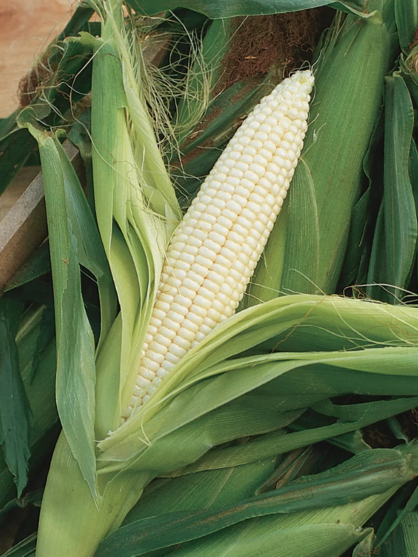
Who's farther from the camera here, the dried brown silk tuft @ (268,43) or the green husk leaf @ (64,307)?
Answer:
the dried brown silk tuft
Measure the width of the dried brown silk tuft @ (268,43) from the image. Round it. Say it as you would aloud.
Answer:
four centimetres
Give me the longest visible dimension of the corn cob. Round it. Say it as you would aloud.
Answer:
nineteen centimetres
